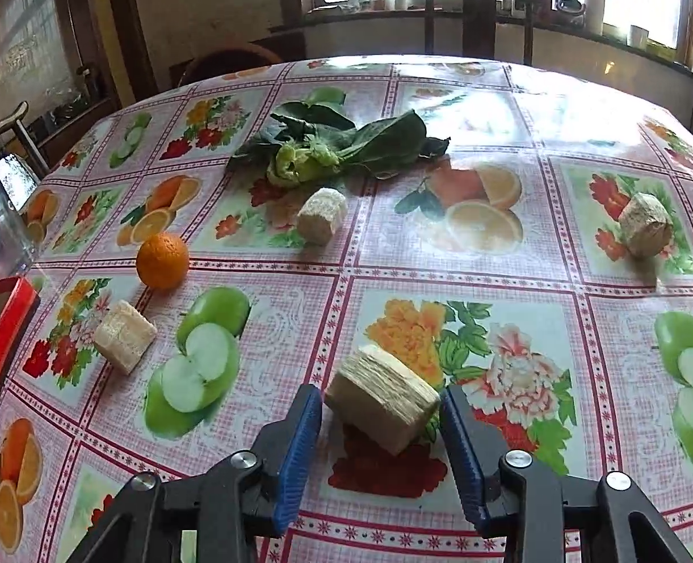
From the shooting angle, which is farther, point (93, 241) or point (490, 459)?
point (93, 241)

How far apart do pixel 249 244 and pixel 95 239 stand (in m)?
0.185

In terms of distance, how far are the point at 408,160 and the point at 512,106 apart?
0.135 metres

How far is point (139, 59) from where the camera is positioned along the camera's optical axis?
1221 mm

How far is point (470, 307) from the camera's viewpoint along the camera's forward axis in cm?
15.4

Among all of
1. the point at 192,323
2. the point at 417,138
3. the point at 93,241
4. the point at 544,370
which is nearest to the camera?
the point at 544,370

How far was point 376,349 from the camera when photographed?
0.395 ft

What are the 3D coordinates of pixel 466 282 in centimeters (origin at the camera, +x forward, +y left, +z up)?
(16.4, -5.8, 0.0)

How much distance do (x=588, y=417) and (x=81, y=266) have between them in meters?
0.360

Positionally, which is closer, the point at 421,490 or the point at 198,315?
the point at 421,490

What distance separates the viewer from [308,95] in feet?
1.034

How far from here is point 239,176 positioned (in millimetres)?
269

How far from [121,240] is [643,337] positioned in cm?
36.1

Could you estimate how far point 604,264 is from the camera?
157mm

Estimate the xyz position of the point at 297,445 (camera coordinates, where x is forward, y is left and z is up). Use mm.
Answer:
(84, 14, -43)

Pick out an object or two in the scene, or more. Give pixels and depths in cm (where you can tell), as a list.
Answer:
- block (382, 403): 10.5 cm
- bench (480, 7)

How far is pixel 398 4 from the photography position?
1.084m

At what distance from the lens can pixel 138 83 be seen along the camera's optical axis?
1.314 meters
